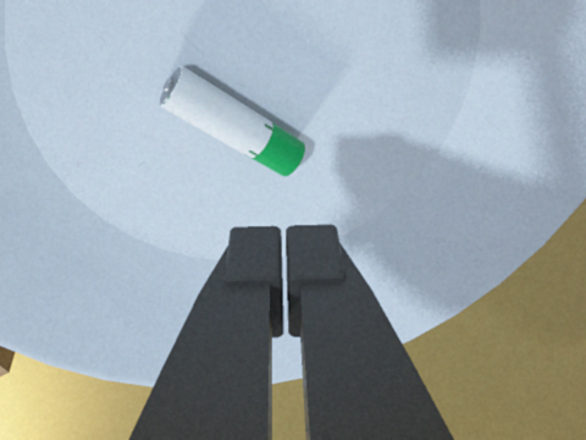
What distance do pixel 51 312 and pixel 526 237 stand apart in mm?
192

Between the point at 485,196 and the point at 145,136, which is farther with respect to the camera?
the point at 485,196

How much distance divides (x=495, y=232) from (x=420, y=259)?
0.032 metres

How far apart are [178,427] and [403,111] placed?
150 millimetres

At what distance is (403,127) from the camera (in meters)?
0.194

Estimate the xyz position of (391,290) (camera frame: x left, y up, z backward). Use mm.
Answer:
(-43, -31, -228)

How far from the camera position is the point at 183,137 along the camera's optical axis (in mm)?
177

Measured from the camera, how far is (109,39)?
0.153 m

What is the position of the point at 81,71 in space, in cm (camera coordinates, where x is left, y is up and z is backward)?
(6.6, 4.6, -15.7)

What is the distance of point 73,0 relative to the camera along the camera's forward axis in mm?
145

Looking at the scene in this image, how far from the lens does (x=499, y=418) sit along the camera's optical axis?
0.345 metres

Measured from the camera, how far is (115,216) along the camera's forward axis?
7.46 inches

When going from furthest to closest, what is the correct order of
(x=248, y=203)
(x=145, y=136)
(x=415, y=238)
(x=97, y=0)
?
(x=415, y=238), (x=248, y=203), (x=145, y=136), (x=97, y=0)

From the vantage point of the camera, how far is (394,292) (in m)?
0.228

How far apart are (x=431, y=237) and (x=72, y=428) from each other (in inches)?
8.05

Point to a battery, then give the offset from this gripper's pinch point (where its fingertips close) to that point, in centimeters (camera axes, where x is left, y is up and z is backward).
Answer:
(231, 121), offset (1.8, 3.9, -5.3)

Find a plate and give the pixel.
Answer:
(145, 203)

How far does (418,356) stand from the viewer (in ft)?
0.938
